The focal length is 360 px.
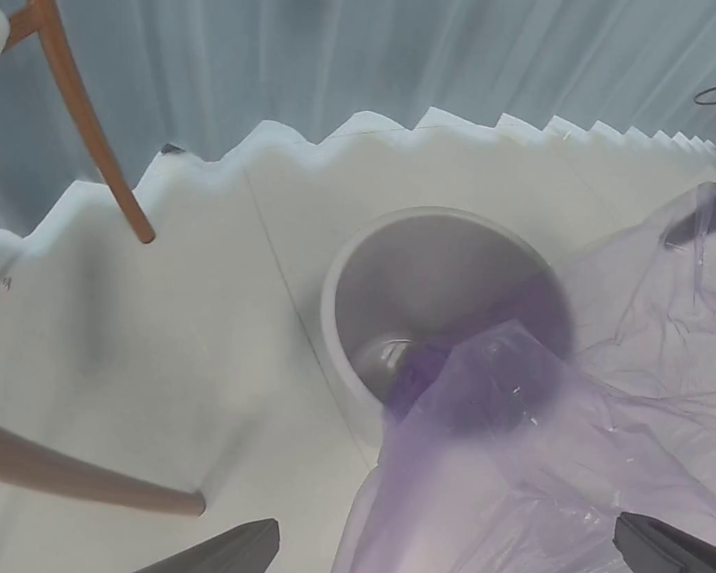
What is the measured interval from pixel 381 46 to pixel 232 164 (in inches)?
13.82

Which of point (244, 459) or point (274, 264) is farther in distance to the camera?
point (274, 264)

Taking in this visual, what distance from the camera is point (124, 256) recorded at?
567mm

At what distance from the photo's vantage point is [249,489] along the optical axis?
394mm

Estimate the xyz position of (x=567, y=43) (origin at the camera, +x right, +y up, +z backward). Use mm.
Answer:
(429, 570, -647)

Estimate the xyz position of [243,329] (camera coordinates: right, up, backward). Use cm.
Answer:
(-16.5, -5.8, -51.5)

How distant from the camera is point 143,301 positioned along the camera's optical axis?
0.525 meters

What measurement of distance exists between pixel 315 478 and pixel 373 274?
0.260 metres

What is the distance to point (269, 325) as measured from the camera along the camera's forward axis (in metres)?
0.522

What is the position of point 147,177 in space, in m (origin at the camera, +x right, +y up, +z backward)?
(-0.409, 0.217, -0.665)

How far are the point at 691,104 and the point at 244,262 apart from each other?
1498 mm

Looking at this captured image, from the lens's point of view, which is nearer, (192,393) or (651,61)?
(192,393)

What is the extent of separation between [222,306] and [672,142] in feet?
5.546

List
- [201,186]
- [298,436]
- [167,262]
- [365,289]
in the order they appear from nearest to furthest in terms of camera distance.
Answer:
[365,289] < [298,436] < [167,262] < [201,186]

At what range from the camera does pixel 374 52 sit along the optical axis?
61.7 centimetres

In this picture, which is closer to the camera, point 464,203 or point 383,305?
point 383,305

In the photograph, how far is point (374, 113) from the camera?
0.764 meters

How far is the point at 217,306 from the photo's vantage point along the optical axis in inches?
20.96

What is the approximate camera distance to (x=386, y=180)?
72.2 cm

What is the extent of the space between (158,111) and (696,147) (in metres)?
1.940

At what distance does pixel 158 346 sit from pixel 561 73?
38.63 inches

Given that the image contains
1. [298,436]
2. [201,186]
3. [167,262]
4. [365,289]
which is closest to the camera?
[365,289]

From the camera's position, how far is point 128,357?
1.555ft
